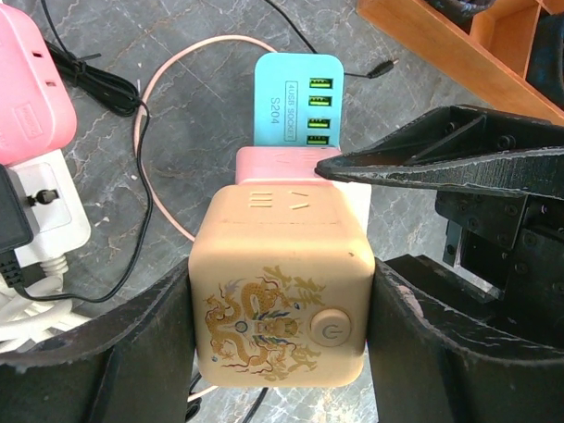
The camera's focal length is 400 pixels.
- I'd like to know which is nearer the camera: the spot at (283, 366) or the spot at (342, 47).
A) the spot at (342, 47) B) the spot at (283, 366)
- B
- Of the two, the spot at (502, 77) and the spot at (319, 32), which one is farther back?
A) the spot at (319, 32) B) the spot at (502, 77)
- B
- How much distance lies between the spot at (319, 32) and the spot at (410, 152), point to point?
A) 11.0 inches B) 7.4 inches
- B
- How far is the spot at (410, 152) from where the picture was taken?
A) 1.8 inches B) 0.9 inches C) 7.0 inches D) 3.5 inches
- C
